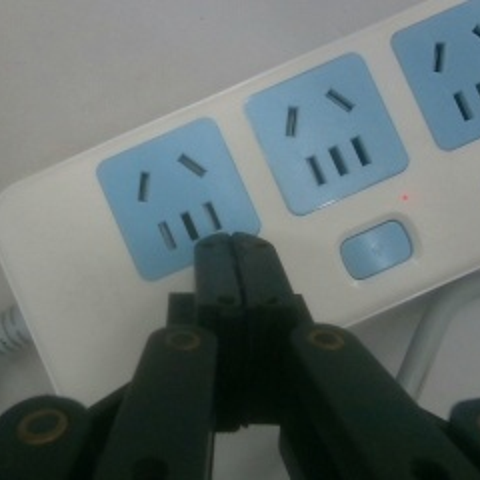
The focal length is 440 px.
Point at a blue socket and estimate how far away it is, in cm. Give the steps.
Position in the image: (173, 197)
Opposite edges: (119, 225), (236, 173)
Apparent span = √((236 - 119)² + (225 - 173)²) = 128 px
Actual span ≈ 3.3 cm
Depth = focal length · actual span / apparent span = 440 · 3.3 / 128 = 11.3 cm
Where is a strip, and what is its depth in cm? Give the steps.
Position in the image: (69, 215)
Opposite edges: (261, 75), (367, 317)
Apparent span = √((367 - 261)² + (317 - 75)²) = 264 px
Actual span ≈ 6.9 cm
Depth = focal length · actual span / apparent span = 440 · 6.9 / 264 = 11.5 cm
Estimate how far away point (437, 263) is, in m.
0.112
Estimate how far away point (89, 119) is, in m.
0.144
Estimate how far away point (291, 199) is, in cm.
11.3
